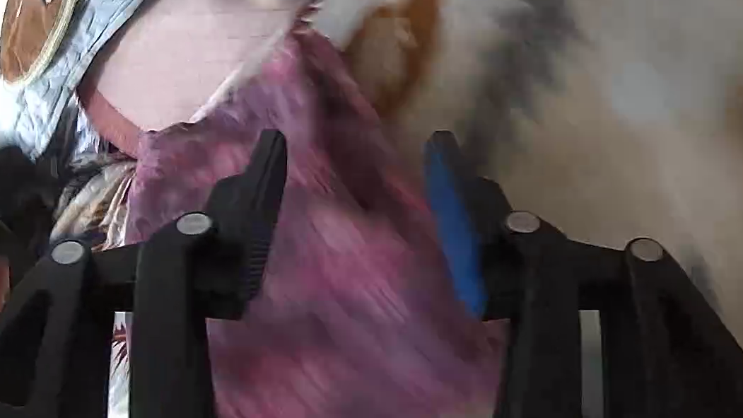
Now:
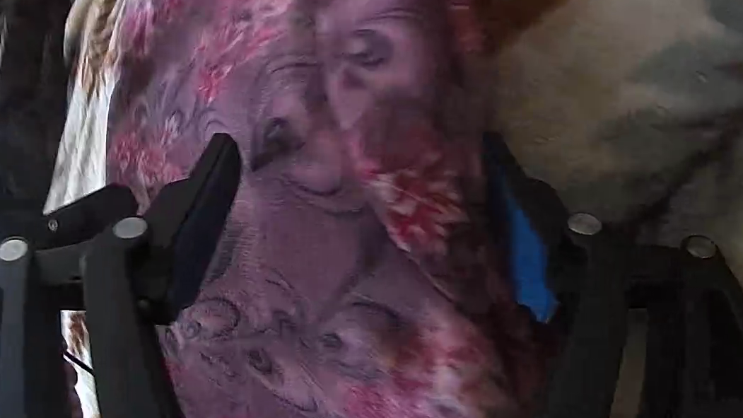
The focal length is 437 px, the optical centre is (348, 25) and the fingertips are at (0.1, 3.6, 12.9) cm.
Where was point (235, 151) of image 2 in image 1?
[283, 151]
